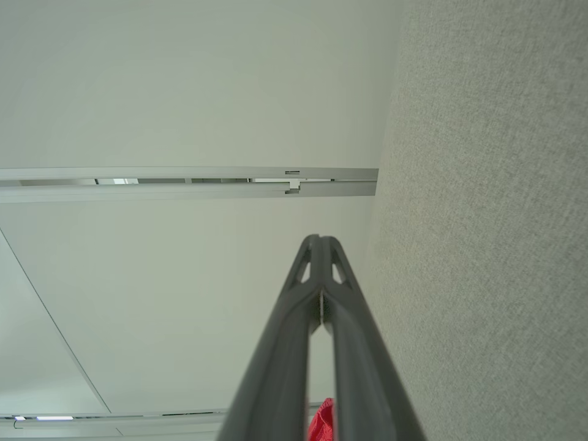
**Please determine how far apart point column 551, row 222 and point column 97, row 158 are. In centimeters, please. Leave out the unit.**
69.8

**I need to know: is point column 57, row 113 over 30 cm from the camera? True or false?**
True

**how much deeper in the frame is point column 97, row 158 than point column 551, row 222
In centimeters, please. Leave out the unit.**
45.9

**Distance from camera: which is greater, point column 221, row 291 or point column 154, row 46?**
point column 221, row 291

**Okay, point column 516, row 299 versus point column 212, row 130: which one's closer to the camera?**
point column 516, row 299

**Distance between point column 154, row 46 and point column 57, row 113 please
In centimeters, please. Leave out the unit.**
22.3

**Find the distance between point column 516, row 299 and point column 212, row 130. In centimeters, please. Leave out the unit.**
55.7

